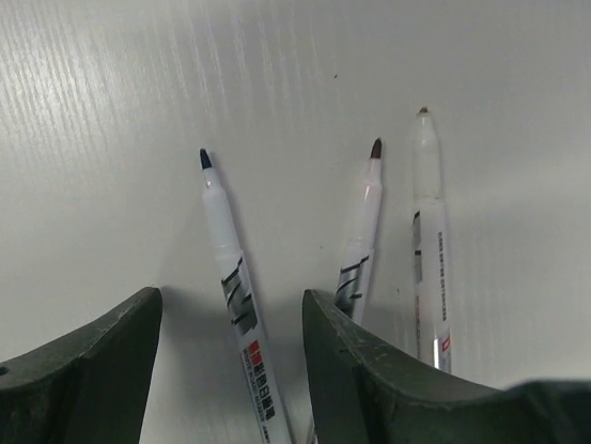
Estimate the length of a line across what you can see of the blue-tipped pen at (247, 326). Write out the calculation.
Real size ~ 1.0 cm
Endpoints: (234, 330), (262, 323)
Apparent size = sqrt((262 - 234)**2 + (330 - 323)**2) = 29 px
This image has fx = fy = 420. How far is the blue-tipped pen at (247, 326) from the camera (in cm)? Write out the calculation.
Distance = focal length * real size / apparent size = 420 * 1.0 / 29 = 14.5 cm
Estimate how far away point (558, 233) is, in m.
0.142
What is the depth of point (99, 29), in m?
0.135
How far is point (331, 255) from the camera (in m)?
0.146
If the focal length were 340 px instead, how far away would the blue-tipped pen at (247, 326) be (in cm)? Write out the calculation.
Distance = focal length * real size / apparent size = 340 * 1.0 / 29 = 11.7 cm
